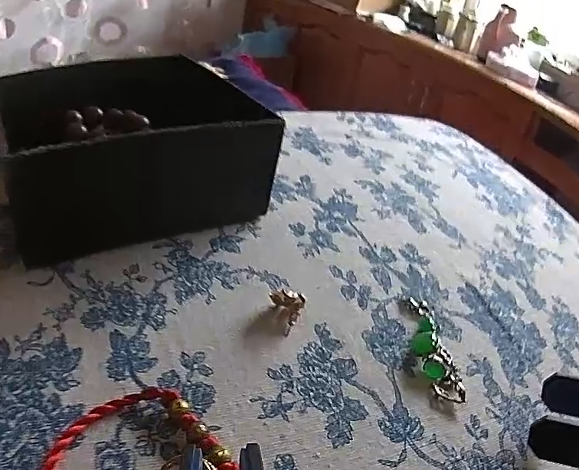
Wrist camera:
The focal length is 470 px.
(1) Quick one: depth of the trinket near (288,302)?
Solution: 192 millimetres.
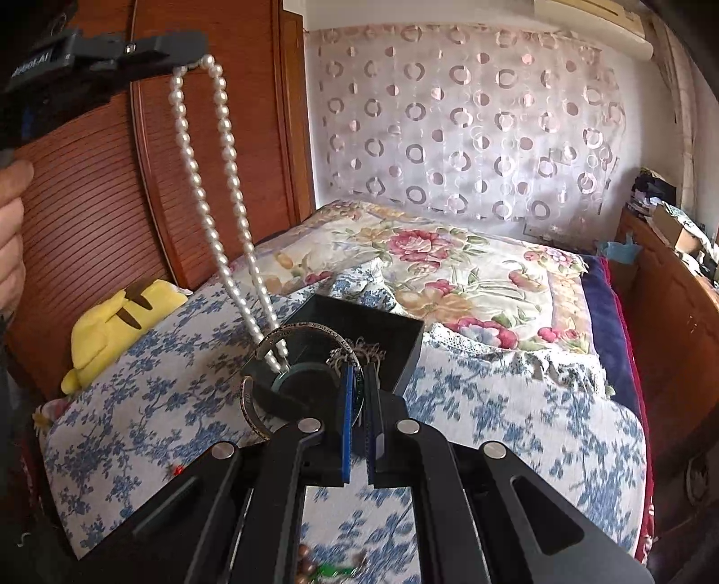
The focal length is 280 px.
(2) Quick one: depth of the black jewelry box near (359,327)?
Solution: 292 millimetres.
